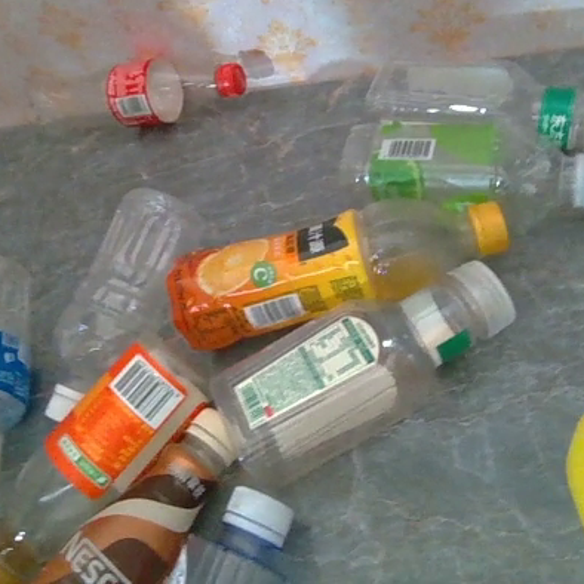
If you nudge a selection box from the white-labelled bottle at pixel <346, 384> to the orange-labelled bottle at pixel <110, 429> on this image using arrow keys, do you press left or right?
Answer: Left.
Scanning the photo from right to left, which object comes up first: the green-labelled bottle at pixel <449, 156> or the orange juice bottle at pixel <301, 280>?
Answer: The green-labelled bottle.
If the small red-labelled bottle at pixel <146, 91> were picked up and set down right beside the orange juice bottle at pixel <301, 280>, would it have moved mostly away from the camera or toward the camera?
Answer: Toward the camera.
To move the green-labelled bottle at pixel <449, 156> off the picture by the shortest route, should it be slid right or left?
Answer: Right.
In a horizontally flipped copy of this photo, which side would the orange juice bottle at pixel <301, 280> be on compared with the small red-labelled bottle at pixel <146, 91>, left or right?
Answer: Left.
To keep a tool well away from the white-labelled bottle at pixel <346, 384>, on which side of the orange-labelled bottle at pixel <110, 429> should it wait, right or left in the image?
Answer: Left.
